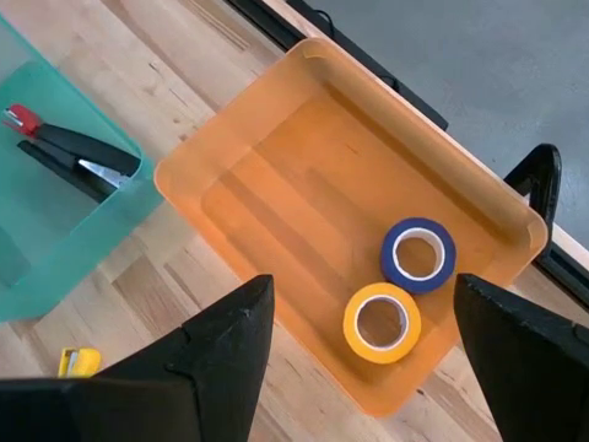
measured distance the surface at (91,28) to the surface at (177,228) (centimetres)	26.2
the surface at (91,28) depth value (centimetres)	46.1
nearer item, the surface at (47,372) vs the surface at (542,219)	surface at (542,219)
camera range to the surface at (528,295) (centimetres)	32.0
